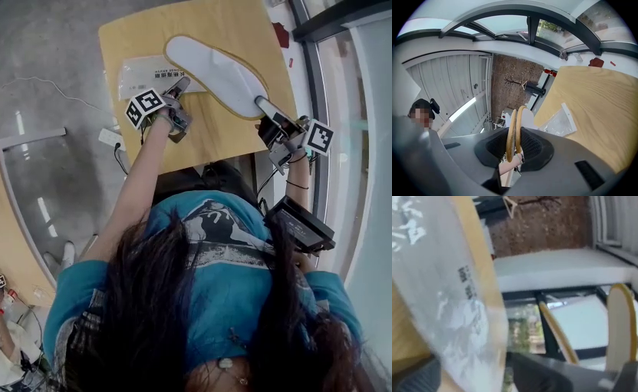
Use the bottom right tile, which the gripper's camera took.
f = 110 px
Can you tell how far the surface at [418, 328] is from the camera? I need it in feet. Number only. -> 0.2
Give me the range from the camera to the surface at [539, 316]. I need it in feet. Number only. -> 4.5
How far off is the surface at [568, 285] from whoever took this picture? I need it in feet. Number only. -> 4.9
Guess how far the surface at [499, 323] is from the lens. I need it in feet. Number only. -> 1.3
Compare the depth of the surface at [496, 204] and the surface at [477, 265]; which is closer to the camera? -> surface at [477, 265]
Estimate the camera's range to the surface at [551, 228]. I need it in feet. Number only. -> 6.9
